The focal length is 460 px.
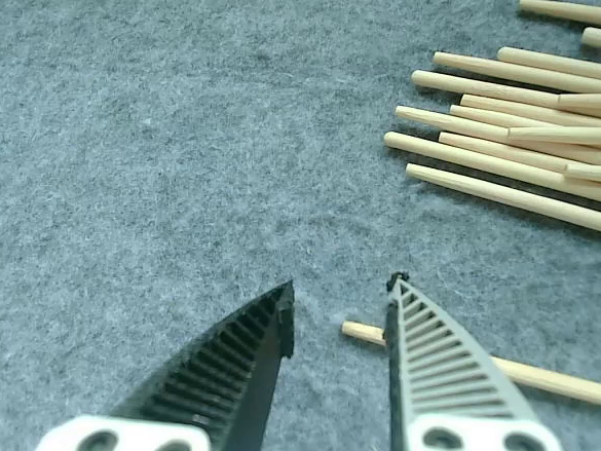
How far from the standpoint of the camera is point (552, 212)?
0.150 meters

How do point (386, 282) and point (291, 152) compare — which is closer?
point (386, 282)

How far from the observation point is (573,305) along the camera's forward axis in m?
0.143

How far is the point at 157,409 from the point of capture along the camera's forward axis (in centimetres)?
8.6

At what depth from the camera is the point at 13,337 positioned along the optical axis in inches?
7.70

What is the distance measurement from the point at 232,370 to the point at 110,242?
0.401 feet

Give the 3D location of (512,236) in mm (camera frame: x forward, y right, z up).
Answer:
(155, 71, -4)

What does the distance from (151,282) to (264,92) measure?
0.305 feet

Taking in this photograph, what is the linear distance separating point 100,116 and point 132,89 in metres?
0.020

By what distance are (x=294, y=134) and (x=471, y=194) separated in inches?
2.91

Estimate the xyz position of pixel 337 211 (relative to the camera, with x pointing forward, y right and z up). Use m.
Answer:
(0.175, 0.014, 0.005)

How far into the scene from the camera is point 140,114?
218mm

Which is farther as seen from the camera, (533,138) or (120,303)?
(120,303)

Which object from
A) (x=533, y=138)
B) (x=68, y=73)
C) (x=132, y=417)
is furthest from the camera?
(x=68, y=73)

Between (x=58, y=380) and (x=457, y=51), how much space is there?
0.667ft

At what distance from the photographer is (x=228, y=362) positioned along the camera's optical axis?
0.101 metres

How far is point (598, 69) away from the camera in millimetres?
157

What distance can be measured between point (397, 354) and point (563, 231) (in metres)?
0.083

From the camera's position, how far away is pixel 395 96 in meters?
0.184

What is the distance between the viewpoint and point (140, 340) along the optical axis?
0.180m

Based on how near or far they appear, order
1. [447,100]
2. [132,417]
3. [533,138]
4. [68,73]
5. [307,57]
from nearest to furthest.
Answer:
[132,417] → [533,138] → [447,100] → [307,57] → [68,73]

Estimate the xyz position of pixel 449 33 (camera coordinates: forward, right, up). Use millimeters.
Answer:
(187, 60, 78)
